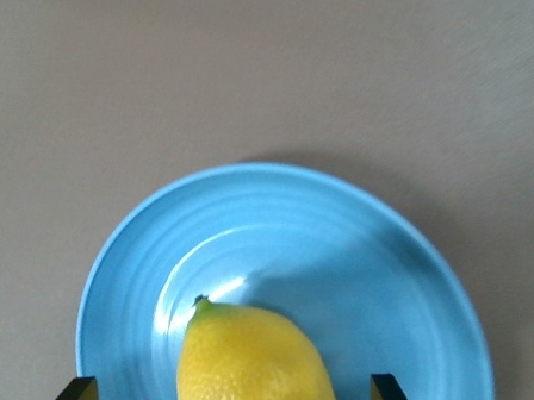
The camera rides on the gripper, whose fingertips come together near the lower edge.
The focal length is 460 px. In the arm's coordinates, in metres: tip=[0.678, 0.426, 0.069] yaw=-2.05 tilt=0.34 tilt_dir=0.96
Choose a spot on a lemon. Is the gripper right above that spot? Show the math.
Lemon: at (258, 397)
Where the gripper would land: (241, 375)
Offset right in the image ≈ 0.007 m
Offset up in the image ≈ -0.007 m
Image right, in the arm's axes = (cos(yaw), sin(yaw)) = (cos(-2.05), sin(-2.05)) = (-0.461, -0.887)
Image up, in the arm's axes = (-sin(yaw), cos(yaw)) = (0.887, -0.461)
Move = offset right * image right + offset up * image up = 0.007 * (-0.461, -0.887) + (-0.007) * (0.887, -0.461) = (-0.009, -0.003) m
Target = tip + move = (0.678, 0.426) + (-0.009, -0.003) = (0.669, 0.423) m
Distance to move = sqrt((-0.009)^2 + (-0.003)^2) = 0.009 m
Lined up (within 0.02 m)? 0.009 < 0.02, so yes
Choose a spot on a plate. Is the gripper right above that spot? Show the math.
Plate: at (395, 285)
Where the gripper would land: (241, 375)
Offset right in the image ≈ 0.052 m
Offset up in the image ≈ 0.026 m
Image right, in the arm's axes = (cos(yaw), sin(yaw)) = (cos(-2.05), sin(-2.05)) = (-0.461, -0.887)
Image up, in the arm's axes = (-sin(yaw), cos(yaw)) = (0.887, -0.461)
Move = offset right * image right + offset up * image up = 0.052 * (-0.461, -0.887) + 0.026 * (0.887, -0.461) = (-0.001, -0.058) m
Target = tip + move = (0.678, 0.426) + (-0.001, -0.058) = (0.677, 0.368) m
Distance to move = sqrt((-0.001)^2 + (-0.058)^2) = 0.058 m
Lined up (within 0.02 m)? 0.058 >= 0.02, so no
